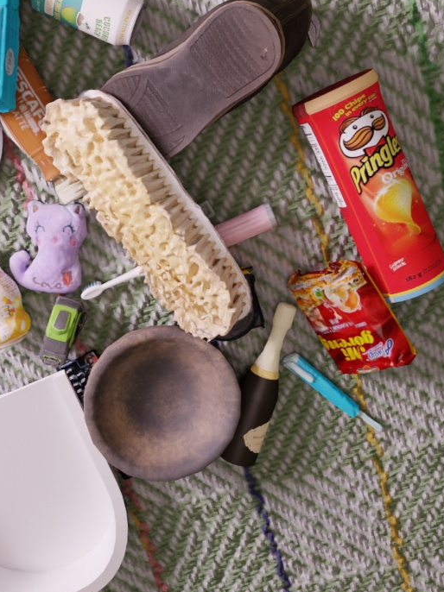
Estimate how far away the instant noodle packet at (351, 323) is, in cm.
81.5
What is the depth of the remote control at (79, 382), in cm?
88.2
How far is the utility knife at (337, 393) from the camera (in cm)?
87.6
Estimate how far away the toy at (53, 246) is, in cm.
82.4
